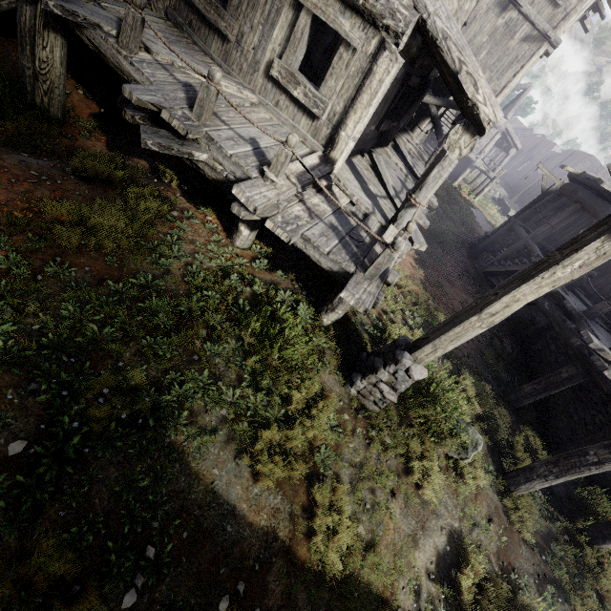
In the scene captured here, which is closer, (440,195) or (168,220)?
(168,220)

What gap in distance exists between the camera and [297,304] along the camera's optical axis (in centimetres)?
571

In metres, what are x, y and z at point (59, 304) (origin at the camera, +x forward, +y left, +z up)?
(3.43, 2.76, 0.02)

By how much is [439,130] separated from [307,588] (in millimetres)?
17651

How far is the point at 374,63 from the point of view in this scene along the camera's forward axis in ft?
17.7

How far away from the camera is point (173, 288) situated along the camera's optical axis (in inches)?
174

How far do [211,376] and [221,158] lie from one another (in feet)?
11.3

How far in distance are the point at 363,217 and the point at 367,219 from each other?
0.46 ft

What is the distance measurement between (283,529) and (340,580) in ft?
3.69

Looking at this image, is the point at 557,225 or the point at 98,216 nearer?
the point at 98,216

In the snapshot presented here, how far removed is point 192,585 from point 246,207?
450 centimetres

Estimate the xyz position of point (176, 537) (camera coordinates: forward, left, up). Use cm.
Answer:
(296, 125, -224)

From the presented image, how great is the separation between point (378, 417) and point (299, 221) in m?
3.62

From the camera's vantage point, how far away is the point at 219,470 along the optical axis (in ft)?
11.3

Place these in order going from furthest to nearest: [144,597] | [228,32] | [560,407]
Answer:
[560,407], [228,32], [144,597]

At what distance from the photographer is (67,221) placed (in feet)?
13.4

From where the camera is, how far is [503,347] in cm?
1071

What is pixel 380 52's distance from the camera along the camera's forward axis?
5293 mm

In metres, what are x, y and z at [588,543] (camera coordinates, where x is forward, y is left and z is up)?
(6.64, -6.15, -5.18)

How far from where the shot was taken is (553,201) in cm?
1329

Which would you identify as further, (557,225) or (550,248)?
(550,248)

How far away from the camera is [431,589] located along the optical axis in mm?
4539

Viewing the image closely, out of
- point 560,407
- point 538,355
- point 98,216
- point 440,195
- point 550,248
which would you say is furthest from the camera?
point 440,195
